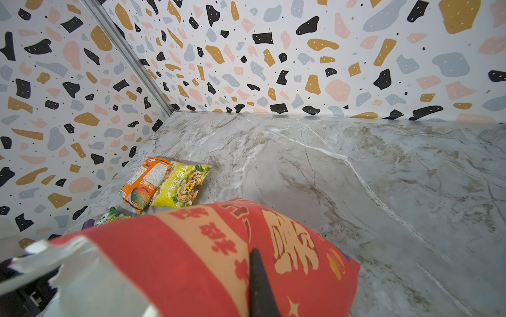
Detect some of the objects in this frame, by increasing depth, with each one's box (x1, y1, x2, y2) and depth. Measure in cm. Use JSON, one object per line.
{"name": "yellow snack bag", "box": [150, 161, 211, 208], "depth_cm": 43.0}
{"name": "orange snack bag", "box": [120, 157, 171, 213], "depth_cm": 48.2}

